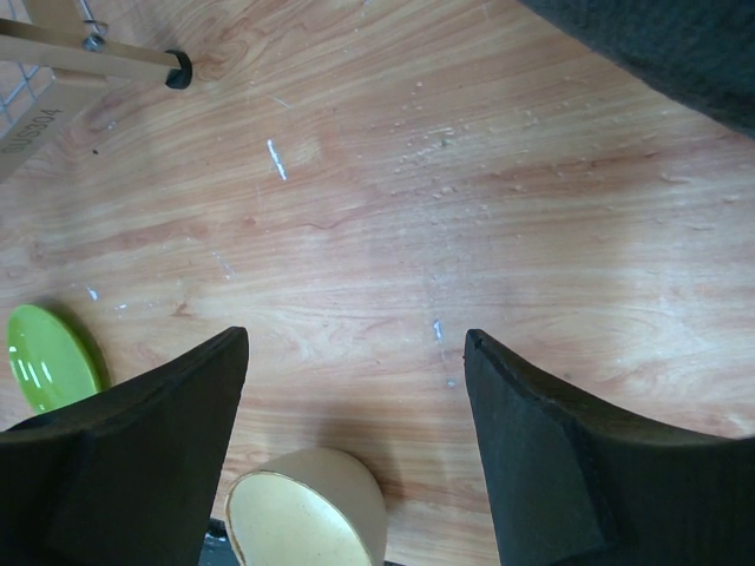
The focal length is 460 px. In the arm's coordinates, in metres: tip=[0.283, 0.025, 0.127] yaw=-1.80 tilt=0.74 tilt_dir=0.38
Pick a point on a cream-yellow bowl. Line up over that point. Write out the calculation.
Cream-yellow bowl: pixel (310, 507)
Spot straight below the gripper: (460, 264)
Error right in the picture ≈ -0.064 m
Error up in the picture ≈ -0.141 m
Picture right, in the arm's axes = (cos(yaw), sin(yaw)) = (cos(-1.80), sin(-1.80)) = (-0.227, -0.974)
Picture up, in the arm's axes = (-sin(yaw), cos(yaw)) = (0.974, -0.227)
Move = error right × picture right + error up × picture up = -0.064 × (-0.227, -0.974) + (-0.141) × (0.974, -0.227) = (-0.123, 0.094) m
Goal = tip + move = (0.283, 0.025) + (-0.123, 0.094) = (0.160, 0.119) m
Length of the move = √((-0.123)² + 0.094²) = 0.155 m
Lined up already (within 0.02 m)? 0.155 ≥ 0.02, so no
